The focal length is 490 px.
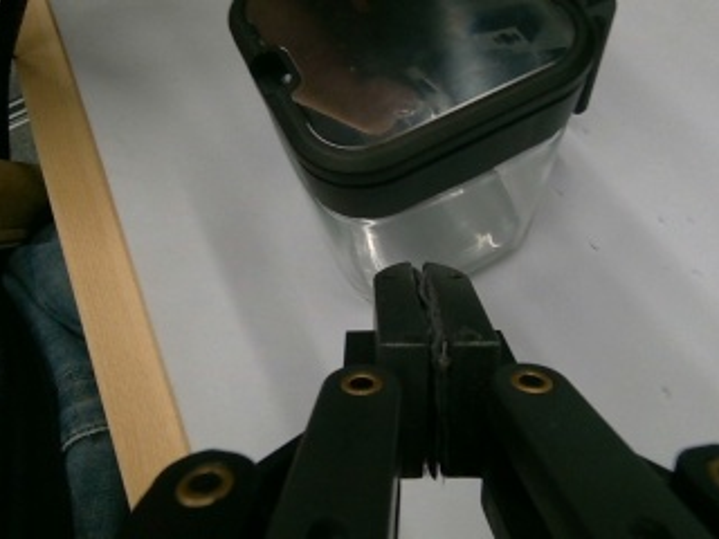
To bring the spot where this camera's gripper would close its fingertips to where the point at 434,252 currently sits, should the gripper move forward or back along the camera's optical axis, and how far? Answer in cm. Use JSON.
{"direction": "forward", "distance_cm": 6.7}

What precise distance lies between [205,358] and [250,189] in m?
0.072

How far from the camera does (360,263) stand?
0.181 metres

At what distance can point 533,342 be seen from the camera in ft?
0.543

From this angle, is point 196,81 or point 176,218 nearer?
point 176,218

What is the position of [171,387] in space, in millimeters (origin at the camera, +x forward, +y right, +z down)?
(179, -68, 43)

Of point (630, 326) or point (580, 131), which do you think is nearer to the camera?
point (630, 326)

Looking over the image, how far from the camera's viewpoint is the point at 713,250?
16.8 centimetres

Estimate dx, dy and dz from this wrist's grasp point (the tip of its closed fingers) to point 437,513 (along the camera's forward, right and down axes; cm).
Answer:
(3.7, 1.1, 6.9)

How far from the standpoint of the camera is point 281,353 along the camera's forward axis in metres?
0.177

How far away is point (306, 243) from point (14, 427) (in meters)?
0.170

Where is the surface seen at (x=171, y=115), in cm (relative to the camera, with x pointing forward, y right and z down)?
(23.1, -8.8, -7.2)

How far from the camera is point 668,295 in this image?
165mm

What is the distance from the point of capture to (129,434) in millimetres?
179

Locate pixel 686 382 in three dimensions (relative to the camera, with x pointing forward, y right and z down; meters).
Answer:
(0.153, 0.106, 0.037)

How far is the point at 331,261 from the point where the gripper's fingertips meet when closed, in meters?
0.081

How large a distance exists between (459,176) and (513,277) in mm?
79

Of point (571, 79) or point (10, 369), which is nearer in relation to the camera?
point (571, 79)

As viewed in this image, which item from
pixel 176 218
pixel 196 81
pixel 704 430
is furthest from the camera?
pixel 196 81

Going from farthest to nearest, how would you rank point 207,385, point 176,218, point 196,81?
point 196,81
point 176,218
point 207,385

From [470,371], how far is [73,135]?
9.80 inches

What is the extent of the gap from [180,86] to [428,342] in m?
0.214

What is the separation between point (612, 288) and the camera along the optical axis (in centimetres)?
16.9

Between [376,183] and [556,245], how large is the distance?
0.343 feet

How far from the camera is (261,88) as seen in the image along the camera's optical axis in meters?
0.112

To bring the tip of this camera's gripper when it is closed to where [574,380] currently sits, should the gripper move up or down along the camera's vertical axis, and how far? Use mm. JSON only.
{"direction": "down", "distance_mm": 30}

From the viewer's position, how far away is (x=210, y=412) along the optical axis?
17.2cm
